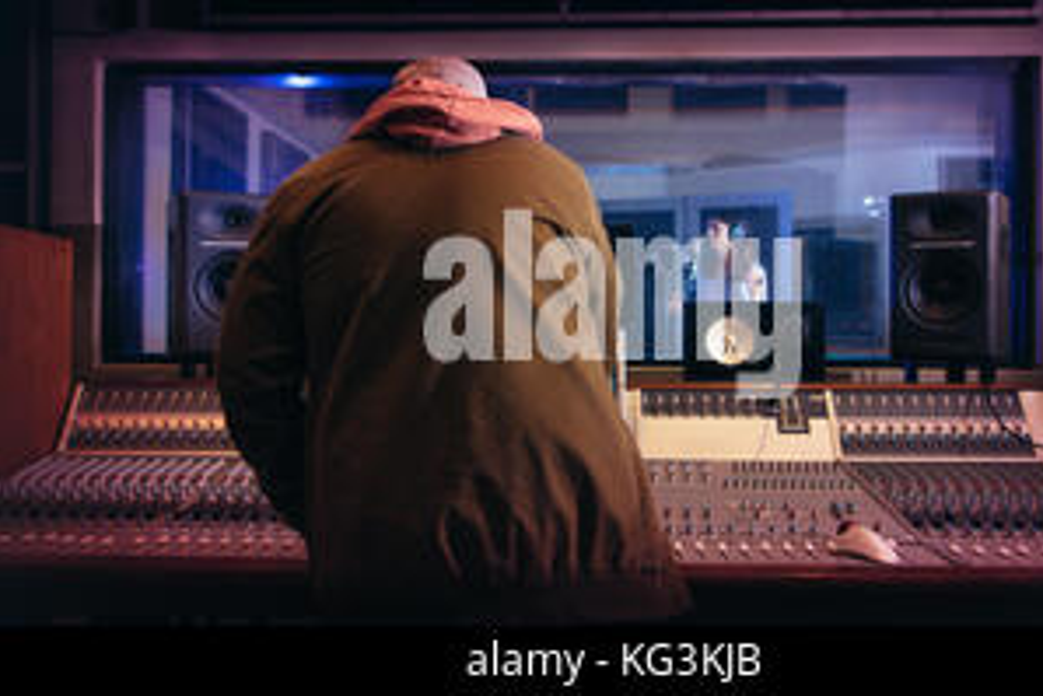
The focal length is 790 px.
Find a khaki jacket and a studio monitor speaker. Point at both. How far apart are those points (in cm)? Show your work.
Khaki jacket: pixel (425, 421), depth ≈ 103.7 cm
Studio monitor speaker: pixel (950, 278), depth ≈ 181.6 cm
Difference in the image plane ≈ 104.5 cm
Depth difference = 181.6 - 103.7 = 77.9 cm
Straight-line distance = √(difference in the image plane² + depth difference²) = √(104.5² + 77.9²) = 130.3 cm
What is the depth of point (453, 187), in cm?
108.0
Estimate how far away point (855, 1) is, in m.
2.037
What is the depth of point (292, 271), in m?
1.149
